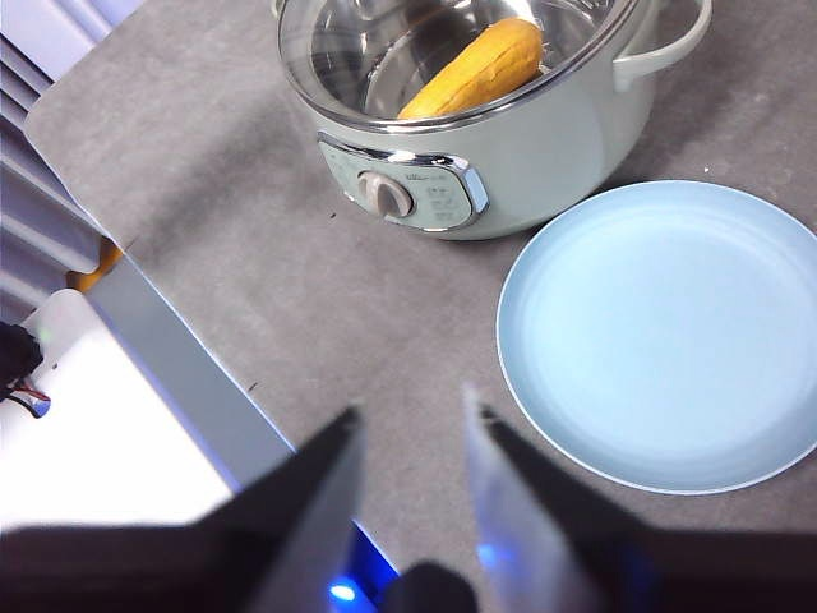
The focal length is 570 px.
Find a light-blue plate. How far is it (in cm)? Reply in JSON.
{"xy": [656, 318], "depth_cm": 36.4}
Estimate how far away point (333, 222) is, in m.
0.485
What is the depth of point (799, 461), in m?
0.313
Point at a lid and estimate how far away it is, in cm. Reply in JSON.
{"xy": [359, 58], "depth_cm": 43.6}
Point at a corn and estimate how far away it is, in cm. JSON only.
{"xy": [501, 60], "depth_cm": 39.7}
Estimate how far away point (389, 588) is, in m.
0.350
